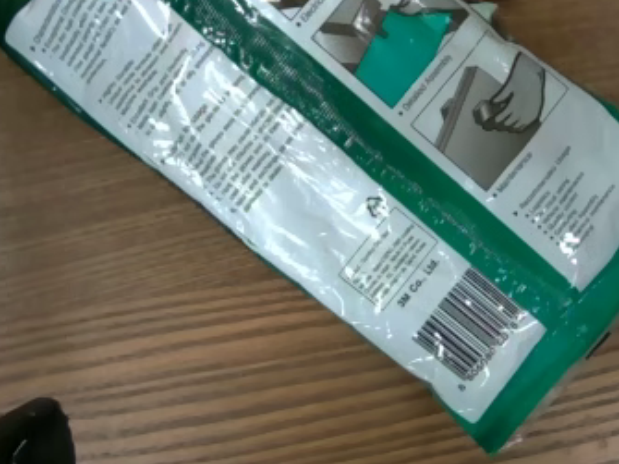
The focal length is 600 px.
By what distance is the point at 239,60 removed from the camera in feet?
0.712

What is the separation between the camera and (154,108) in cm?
22.5

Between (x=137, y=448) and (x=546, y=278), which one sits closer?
(x=546, y=278)

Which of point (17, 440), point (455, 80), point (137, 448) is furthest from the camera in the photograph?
point (137, 448)

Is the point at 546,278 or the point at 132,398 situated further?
the point at 132,398

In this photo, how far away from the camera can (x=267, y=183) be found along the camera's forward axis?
0.223 meters

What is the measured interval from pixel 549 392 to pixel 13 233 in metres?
0.225

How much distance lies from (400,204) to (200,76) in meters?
0.086

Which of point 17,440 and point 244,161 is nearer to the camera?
point 17,440

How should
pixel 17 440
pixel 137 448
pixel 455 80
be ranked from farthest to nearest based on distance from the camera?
pixel 137 448 → pixel 455 80 → pixel 17 440

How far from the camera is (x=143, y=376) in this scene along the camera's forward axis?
25.4 cm

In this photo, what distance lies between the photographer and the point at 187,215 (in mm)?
257

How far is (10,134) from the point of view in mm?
254

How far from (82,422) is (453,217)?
6.69 inches

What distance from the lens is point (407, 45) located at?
21.4 centimetres

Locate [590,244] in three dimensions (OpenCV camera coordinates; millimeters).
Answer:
(111, 5, 227)

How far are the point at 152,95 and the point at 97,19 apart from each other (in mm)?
34

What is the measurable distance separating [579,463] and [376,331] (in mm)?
121

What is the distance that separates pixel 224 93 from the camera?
0.220 metres

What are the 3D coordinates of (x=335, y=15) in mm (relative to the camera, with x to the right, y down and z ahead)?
(10, -78, 214)

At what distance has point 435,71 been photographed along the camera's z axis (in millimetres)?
214

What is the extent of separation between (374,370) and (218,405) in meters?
0.067

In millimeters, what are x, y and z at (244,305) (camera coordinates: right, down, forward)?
(-27, 31, 257)
